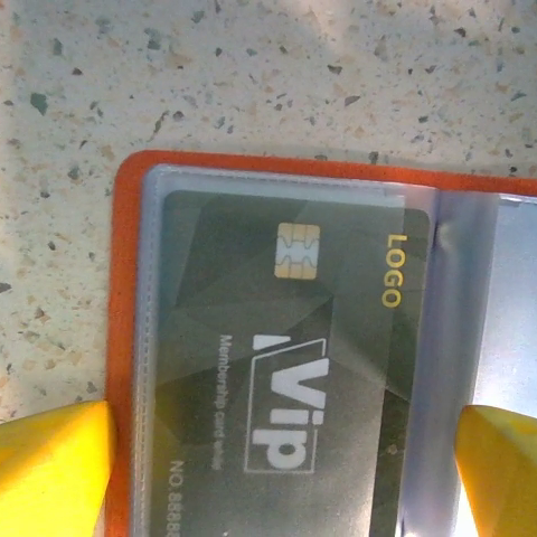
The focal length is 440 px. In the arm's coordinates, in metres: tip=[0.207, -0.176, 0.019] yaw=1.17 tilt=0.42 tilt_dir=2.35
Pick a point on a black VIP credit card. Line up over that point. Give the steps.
Black VIP credit card: pixel (292, 297)
Where the gripper would land: (284, 427)
Gap right in the image ≈ 0.002 m
Gap up in the image ≈ 0.028 m
Image right, in the arm's axes = (cos(yaw), sin(yaw)) = (cos(1.17), sin(1.17)) = (0.390, 0.921)
Image up, in the arm's axes = (-sin(yaw), cos(yaw)) = (-0.921, 0.390)
Move = gap right * image right + gap up * image up = 0.002 * (0.390, 0.921) + 0.028 * (-0.921, 0.390) = (-0.025, 0.013) m
Goal = tip + move = (0.207, -0.176) + (-0.025, 0.013) = (0.182, -0.163) m
Distance to move = sqrt((-0.025)^2 + 0.013^2) = 0.028 m
Lined up before moving (within 0.02 m)? 0.028 >= 0.02, so no
